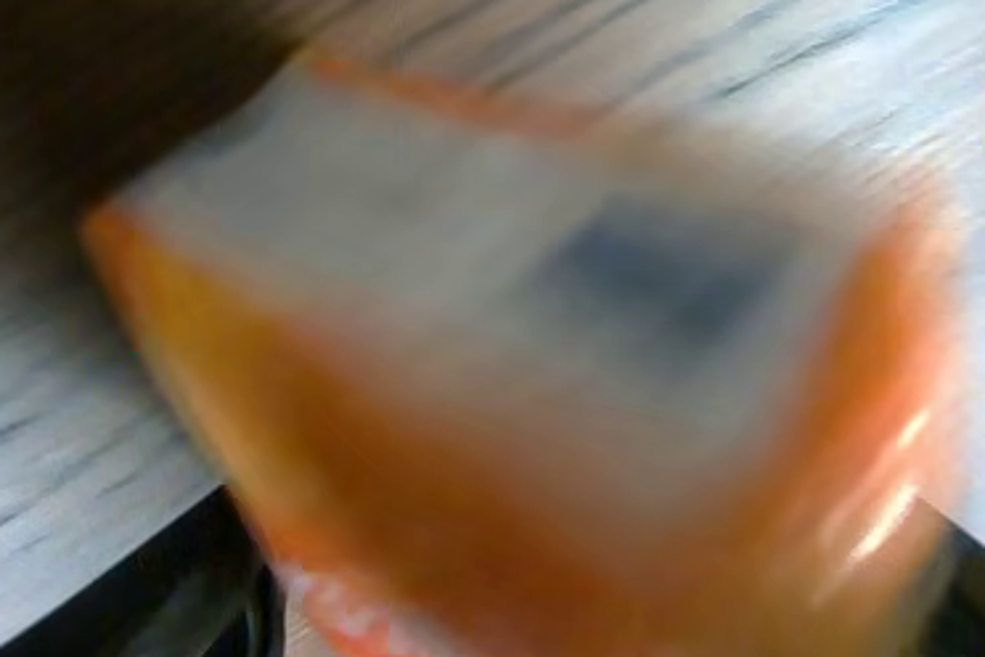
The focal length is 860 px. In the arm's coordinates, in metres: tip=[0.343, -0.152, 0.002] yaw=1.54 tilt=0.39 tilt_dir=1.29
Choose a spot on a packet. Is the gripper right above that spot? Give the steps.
Packet: pixel (554, 372)
Spot straight below the gripper: (511, 415)
Gap right in the picture ≈ -0.002 m
Gap up in the picture ≈ 0.024 m
Picture right, in the arm's axes = (cos(yaw), sin(yaw)) = (cos(1.54), sin(1.54)) = (0.031, 1.000)
Picture up, in the arm's axes = (-sin(yaw), cos(yaw)) = (-1.000, 0.031)
Move = gap right × picture right + gap up × picture up = -0.002 × (0.031, 1.000) + 0.024 × (-1.000, 0.031) = (-0.024, -0.001) m
New position = tip + move = (0.343, -0.152) + (-0.024, -0.001) = (0.319, -0.153) m
Distance to move = √((-0.024)² + (-0.001)²) = 0.024 m
Lined up (within 0.02 m)? 0.024 ≥ 0.02, so no
